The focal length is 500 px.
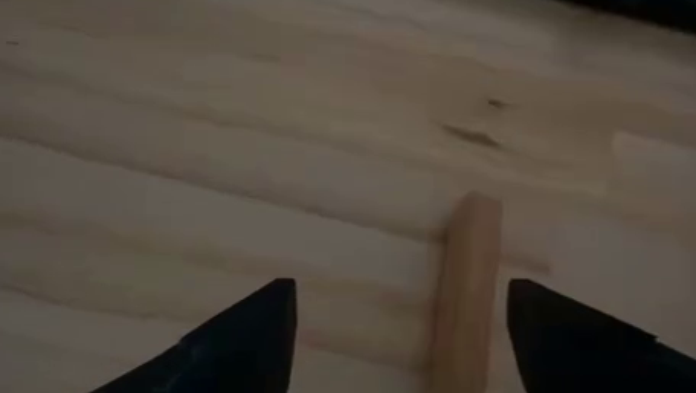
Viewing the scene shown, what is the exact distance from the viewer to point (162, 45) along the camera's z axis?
213 mm

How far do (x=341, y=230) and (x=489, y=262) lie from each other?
5.8 centimetres

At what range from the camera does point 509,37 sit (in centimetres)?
22.6

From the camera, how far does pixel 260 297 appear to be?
92 mm

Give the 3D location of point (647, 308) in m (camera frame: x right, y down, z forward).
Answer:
(0.120, 0.045, 0.193)

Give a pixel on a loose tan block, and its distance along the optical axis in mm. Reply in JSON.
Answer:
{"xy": [464, 302], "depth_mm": 181}

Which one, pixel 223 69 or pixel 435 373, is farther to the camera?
pixel 223 69

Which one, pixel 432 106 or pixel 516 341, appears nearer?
pixel 516 341

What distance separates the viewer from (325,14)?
0.22 meters

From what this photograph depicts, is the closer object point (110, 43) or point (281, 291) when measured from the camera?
point (281, 291)

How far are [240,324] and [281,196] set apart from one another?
0.391ft

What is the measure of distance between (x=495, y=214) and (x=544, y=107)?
60 millimetres

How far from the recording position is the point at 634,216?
205 mm

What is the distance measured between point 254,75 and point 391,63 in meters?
0.06

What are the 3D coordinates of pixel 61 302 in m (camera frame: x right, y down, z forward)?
(-0.104, 0.038, 0.180)

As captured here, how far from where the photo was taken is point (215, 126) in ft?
0.67

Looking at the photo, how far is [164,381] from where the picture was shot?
6.2 centimetres

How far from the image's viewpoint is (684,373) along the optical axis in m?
0.06
